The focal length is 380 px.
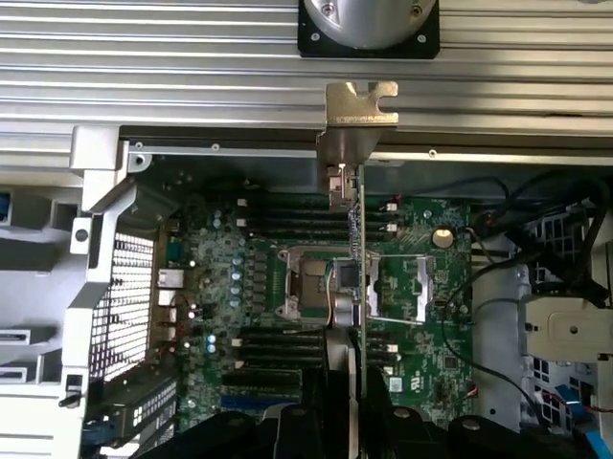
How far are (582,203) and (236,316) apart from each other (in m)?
0.328

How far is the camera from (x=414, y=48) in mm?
418

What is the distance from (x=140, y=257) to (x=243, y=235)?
101 mm

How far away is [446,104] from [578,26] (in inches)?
6.94

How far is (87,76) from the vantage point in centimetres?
42.7

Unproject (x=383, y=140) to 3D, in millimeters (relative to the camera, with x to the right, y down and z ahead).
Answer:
(49, -59, 236)

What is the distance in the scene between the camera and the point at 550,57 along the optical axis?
417 millimetres

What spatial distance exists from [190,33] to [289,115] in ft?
0.508

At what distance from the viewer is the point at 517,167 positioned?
0.248 metres

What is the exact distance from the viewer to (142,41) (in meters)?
0.432

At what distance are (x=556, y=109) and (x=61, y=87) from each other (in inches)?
21.92

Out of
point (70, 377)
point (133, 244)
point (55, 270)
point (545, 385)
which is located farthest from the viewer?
point (55, 270)

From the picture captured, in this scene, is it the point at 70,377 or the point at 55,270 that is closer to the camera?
the point at 70,377

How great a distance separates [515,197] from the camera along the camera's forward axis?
30.7cm

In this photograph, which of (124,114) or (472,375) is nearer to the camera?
(472,375)

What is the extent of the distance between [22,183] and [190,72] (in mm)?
223

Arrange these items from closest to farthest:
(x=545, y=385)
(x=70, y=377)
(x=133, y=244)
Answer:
(x=70, y=377) < (x=133, y=244) < (x=545, y=385)

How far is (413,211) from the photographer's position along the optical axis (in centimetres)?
38.4

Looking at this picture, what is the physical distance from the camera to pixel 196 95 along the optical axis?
421 mm

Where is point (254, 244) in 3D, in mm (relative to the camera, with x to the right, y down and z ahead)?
(-52, 10, 384)

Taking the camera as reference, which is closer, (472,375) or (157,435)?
(157,435)

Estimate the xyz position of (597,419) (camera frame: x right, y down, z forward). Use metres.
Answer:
(0.225, 0.143, 0.288)

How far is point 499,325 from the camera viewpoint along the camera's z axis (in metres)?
0.377
